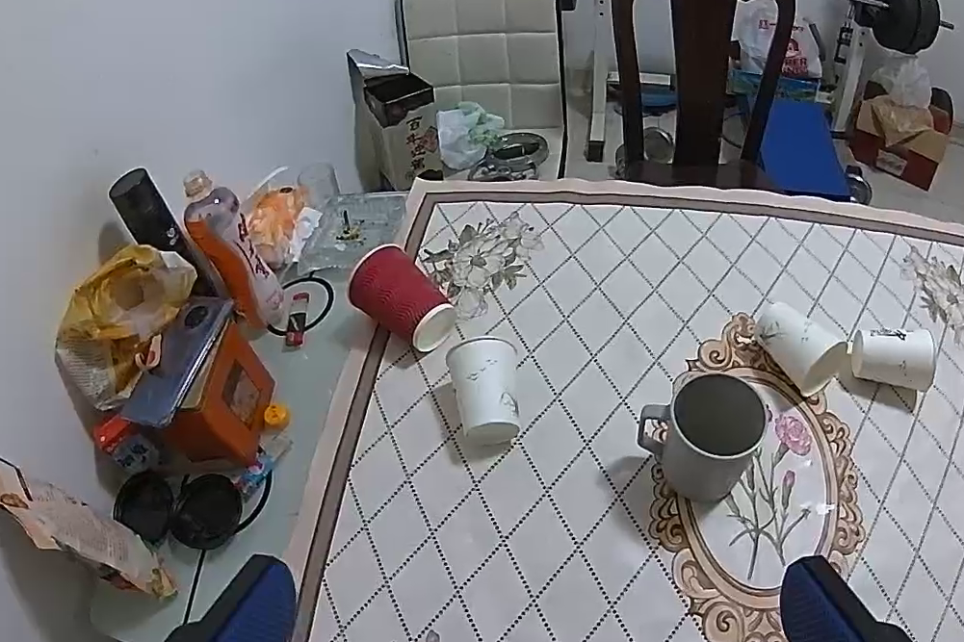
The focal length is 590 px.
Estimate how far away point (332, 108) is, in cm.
103.2
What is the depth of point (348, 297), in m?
0.709
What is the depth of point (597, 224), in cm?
75.4
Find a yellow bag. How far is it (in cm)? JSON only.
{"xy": [142, 287], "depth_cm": 52.7}
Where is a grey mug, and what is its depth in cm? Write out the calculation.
Pixel: (719, 417)
Edges: (675, 389), (743, 474)
Apparent span = √((743 − 675)² + (474 − 389)²) = 109 px
True span ≈ 9.2 cm
Depth = focal length × true span ÷ apparent span = 590 × 9.2 ÷ 109 = 49.8 cm
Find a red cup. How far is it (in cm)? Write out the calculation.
Pixel: (393, 292)
Edges: (379, 323), (426, 276)
Apparent span = √((426 − 379)² + (323 − 276)²) = 66 px
True span ≈ 7.2 cm
Depth = focal length × true span ÷ apparent span = 590 × 7.2 ÷ 66 = 64.4 cm
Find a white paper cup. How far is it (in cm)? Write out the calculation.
Pixel: (483, 365)
Edges: (476, 337), (502, 442)
Apparent span = √((502 − 476)² + (442 − 337)²) = 108 px
True span ≈ 10.3 cm
Depth = focal length × true span ÷ apparent span = 590 × 10.3 ÷ 108 = 56.3 cm
